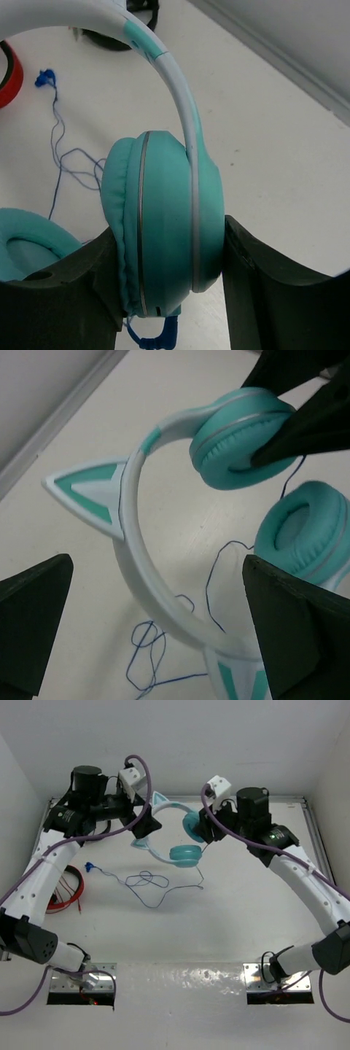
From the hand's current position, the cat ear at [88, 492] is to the left.
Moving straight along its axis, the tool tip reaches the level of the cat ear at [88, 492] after 3 centimetres.
